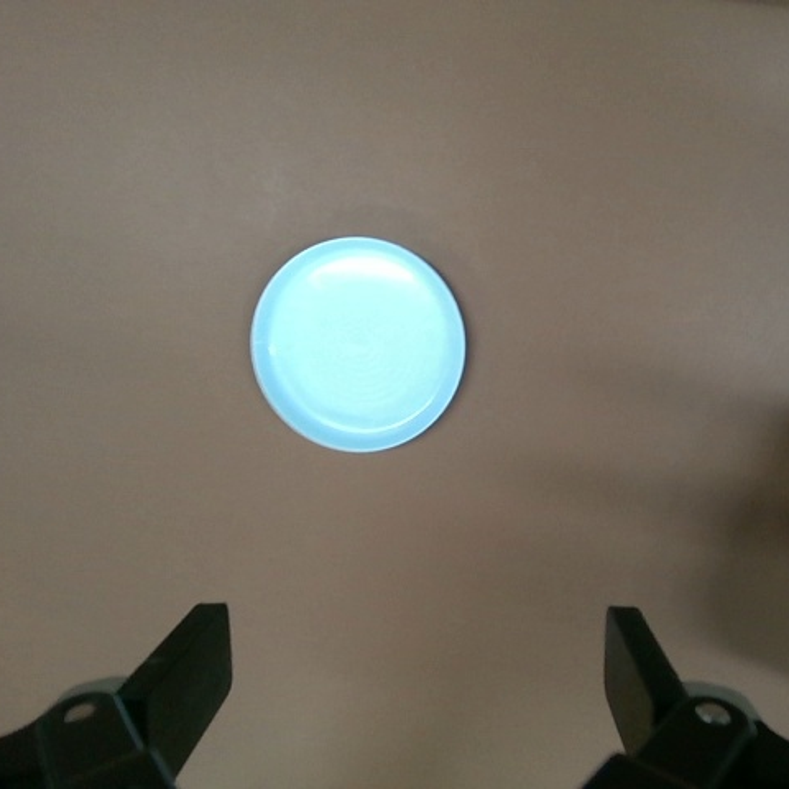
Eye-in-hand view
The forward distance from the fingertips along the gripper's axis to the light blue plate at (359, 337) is 40.5 cm.
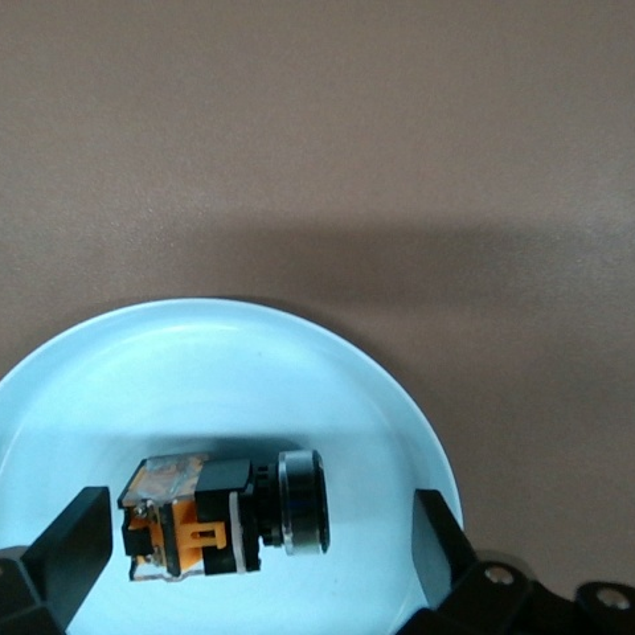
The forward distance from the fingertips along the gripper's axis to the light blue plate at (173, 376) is 2.4 cm.
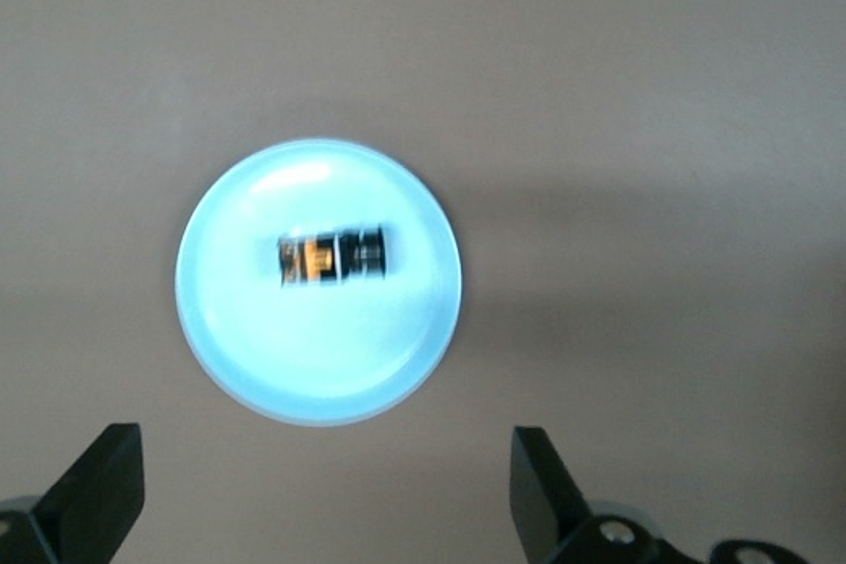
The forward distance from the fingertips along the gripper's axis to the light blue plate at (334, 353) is 25.6 cm.
